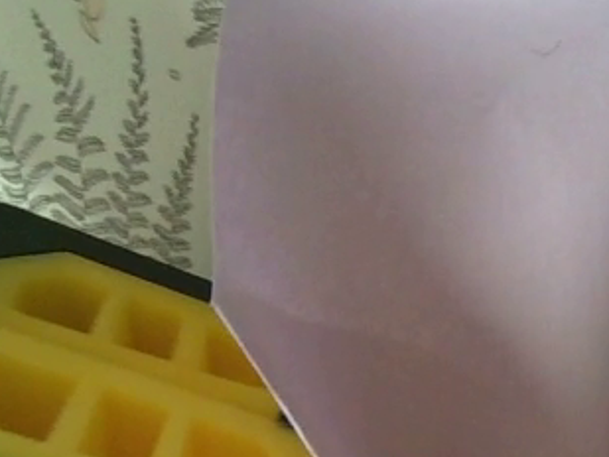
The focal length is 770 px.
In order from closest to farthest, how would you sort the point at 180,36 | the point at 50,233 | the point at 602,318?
the point at 602,318 < the point at 50,233 < the point at 180,36

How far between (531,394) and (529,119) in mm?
31

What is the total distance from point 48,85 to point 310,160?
12.0cm

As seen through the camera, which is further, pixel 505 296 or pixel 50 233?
pixel 50 233

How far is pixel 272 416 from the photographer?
0.097m

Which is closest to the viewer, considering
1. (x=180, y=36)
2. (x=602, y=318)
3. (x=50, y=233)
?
(x=602, y=318)

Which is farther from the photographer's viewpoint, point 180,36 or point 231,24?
point 180,36

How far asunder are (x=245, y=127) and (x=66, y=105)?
107 millimetres

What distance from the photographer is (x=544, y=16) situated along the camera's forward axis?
81mm

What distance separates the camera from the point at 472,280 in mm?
85

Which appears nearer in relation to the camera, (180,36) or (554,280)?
(554,280)

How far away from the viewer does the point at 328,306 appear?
0.284 ft

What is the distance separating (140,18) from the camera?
15.9 cm

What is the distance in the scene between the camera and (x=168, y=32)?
0.153m

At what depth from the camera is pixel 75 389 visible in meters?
0.090

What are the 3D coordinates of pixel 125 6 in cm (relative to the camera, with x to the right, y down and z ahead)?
(-3.5, -4.3, 16.3)

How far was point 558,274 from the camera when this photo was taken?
8.2cm

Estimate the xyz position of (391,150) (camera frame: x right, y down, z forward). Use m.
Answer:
(0.010, -0.008, 0.085)

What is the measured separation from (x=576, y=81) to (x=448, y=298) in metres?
0.027

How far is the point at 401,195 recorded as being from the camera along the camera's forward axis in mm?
85

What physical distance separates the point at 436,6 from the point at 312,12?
1.3 centimetres

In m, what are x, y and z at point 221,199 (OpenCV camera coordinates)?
(-0.009, -0.003, 0.088)
